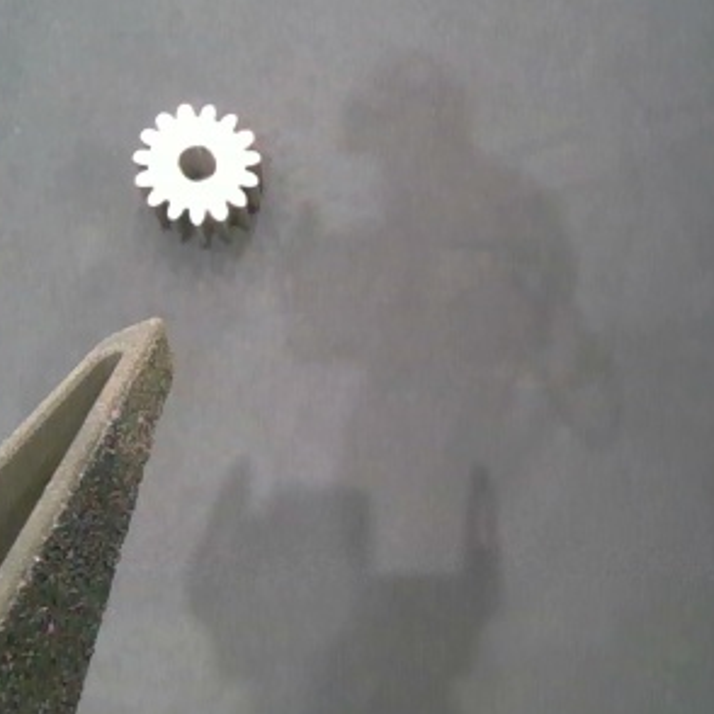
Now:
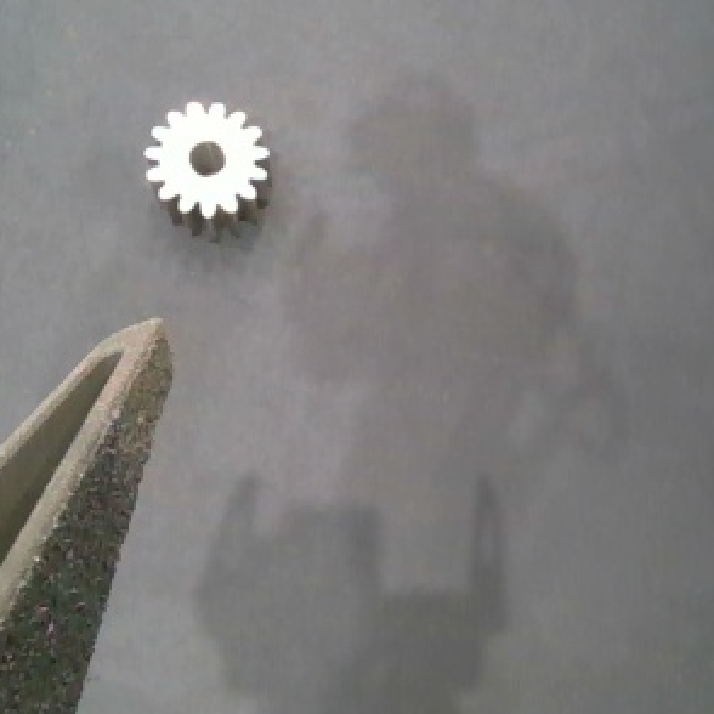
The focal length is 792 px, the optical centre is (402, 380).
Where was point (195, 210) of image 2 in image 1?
[184, 216]
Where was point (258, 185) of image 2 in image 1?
[249, 191]
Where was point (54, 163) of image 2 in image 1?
[39, 164]
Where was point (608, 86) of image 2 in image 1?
[609, 92]
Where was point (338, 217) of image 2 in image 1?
[332, 223]
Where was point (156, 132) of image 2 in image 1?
[145, 135]
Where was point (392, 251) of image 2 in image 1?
[386, 259]
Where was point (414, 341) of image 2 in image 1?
[407, 352]
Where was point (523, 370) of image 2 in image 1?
[517, 383]
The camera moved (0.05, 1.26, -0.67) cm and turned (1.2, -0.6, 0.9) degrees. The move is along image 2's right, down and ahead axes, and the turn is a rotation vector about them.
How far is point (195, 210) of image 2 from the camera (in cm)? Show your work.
Same point in image 1: (184, 216)
Lens distortion: small
Corrected for the turn = (184, 216) rotated by (-1.2, 0.6, -0.9) degrees = (191, 237)
Disparity in y = 237 - 210 = 27 px
Pixels from centre = 237 - 380 = -143 px
Depth = (focal length · move down - pixels from centre · move ahead) / disparity = (792 · 1.26 - (-143) · (-0.67)) / 27 = (997.92 - 95.81) / 27 = 902.11 / 27 = 33.4 cm
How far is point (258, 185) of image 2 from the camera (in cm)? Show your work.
Same point in image 1: (249, 191)
Lens distortion: small
Corrected for the turn = (249, 191) rotated by (-1.2, 0.6, -0.9) degrees = (255, 211)
Disparity in y = 211 - 185 = 26 px
Pixels from centre = 211 - 380 = -169 px
Depth = (focal length · move down - pixels from centre · move ahead) / disparity = (792 · 1.26 - (-169) · (-0.67)) / 26 = (997.92 - 113.23) / 26 = 884.69 / 26 = 34.0 cm
